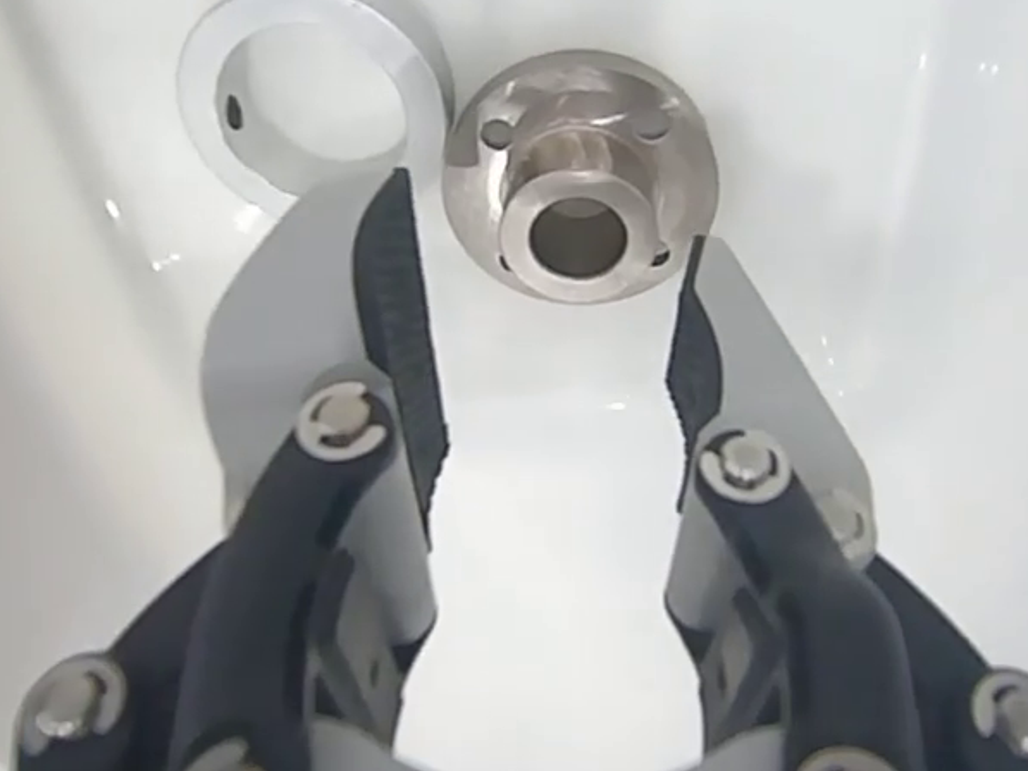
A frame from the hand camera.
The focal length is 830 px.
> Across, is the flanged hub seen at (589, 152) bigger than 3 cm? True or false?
true
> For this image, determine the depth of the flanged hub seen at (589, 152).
15.0 cm
